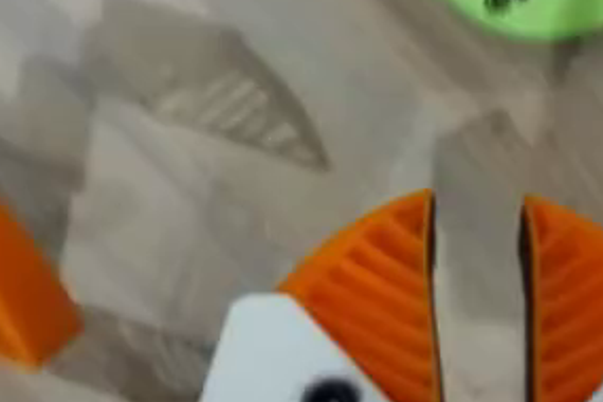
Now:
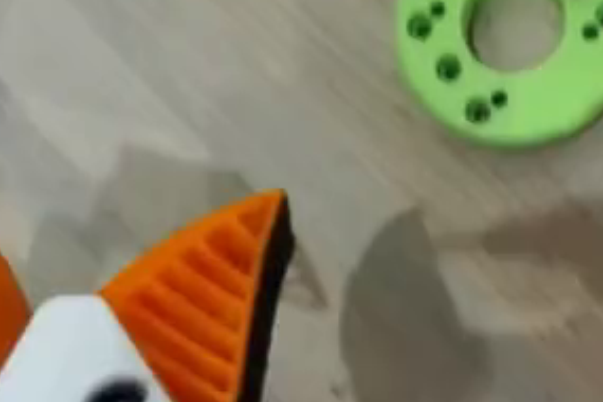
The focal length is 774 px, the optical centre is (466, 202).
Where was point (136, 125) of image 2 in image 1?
out of view
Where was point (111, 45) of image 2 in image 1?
out of view
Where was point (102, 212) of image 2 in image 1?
[93, 61]
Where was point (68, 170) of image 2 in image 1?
[51, 12]
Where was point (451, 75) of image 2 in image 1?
out of view
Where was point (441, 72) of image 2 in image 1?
out of view
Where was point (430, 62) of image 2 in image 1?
out of view
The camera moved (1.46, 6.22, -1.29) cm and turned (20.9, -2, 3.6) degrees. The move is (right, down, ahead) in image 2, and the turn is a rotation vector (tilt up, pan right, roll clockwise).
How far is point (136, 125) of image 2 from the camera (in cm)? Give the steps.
In image 1: out of view, so can't triangulate
Depth by eye ≈ 31.9 cm
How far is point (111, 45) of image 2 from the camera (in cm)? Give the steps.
In image 1: out of view, so can't triangulate
Depth by eye ≈ 32.1 cm
